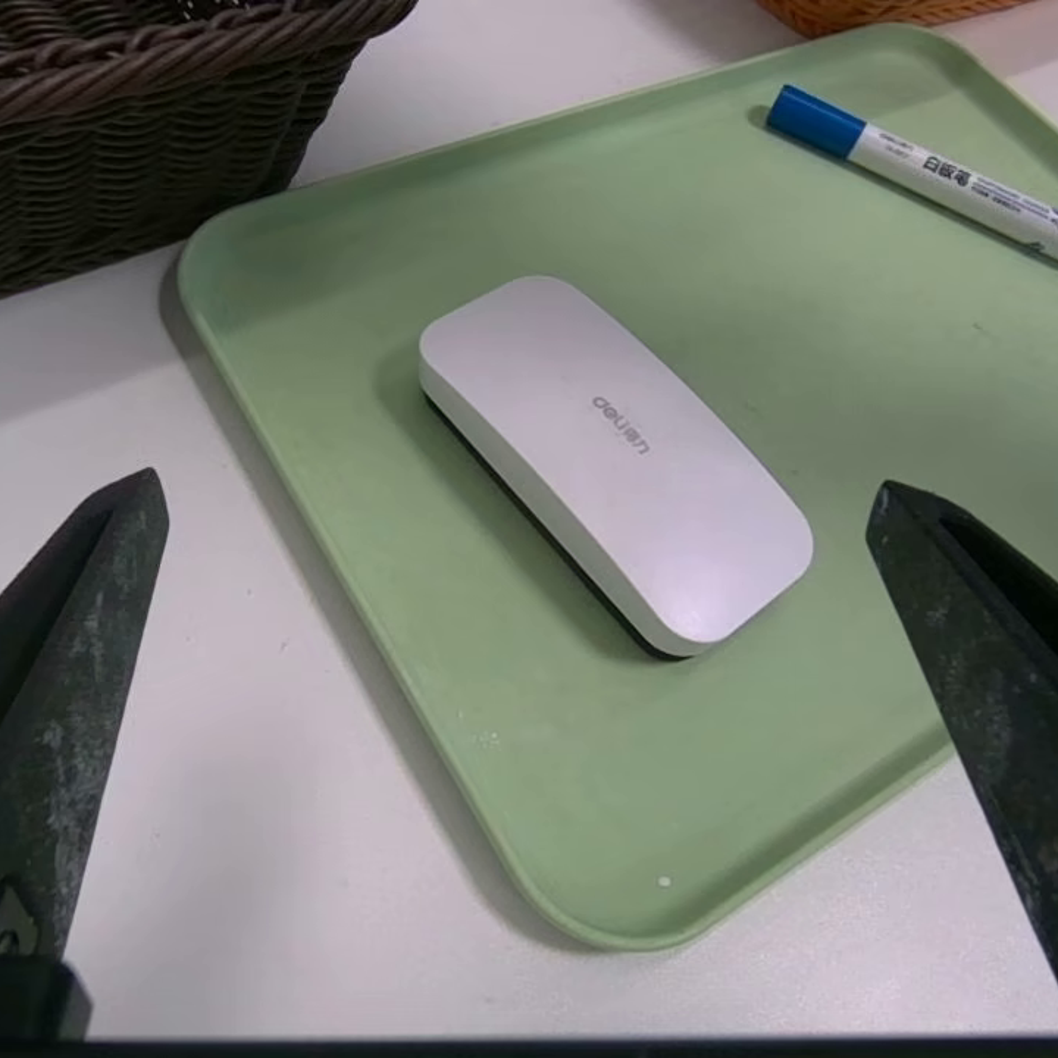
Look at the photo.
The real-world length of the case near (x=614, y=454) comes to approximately 12.9 cm.
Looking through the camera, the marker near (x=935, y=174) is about 38.0 cm away.
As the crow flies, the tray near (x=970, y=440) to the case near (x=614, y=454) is 15.0 cm.
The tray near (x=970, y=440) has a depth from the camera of 33.1 cm.
